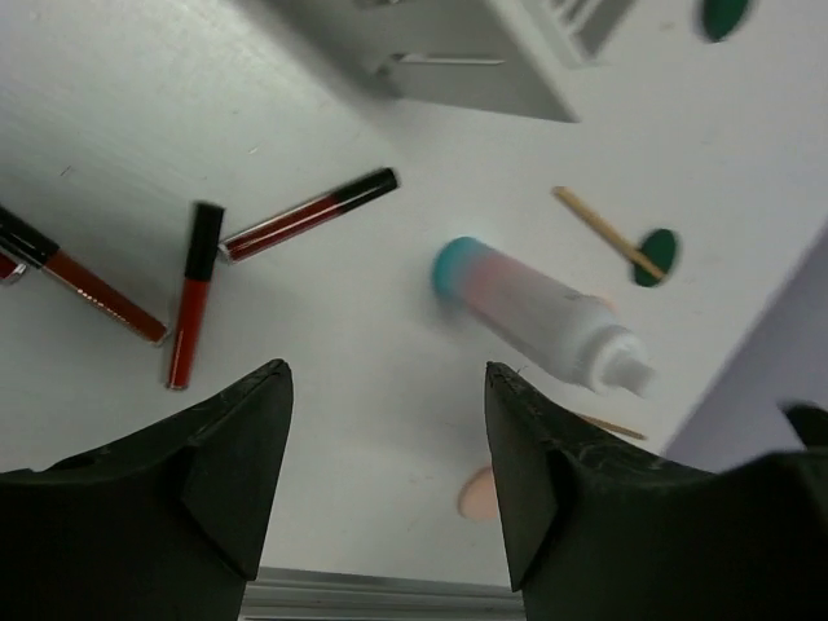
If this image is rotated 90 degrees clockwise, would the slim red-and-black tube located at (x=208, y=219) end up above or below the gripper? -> Above.
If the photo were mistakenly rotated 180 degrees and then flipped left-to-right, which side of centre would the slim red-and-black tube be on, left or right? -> Left.
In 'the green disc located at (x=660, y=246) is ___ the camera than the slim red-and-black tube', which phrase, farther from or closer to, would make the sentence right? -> Farther from.
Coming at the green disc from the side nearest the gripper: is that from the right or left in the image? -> Left.
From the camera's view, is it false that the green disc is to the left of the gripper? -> Yes.
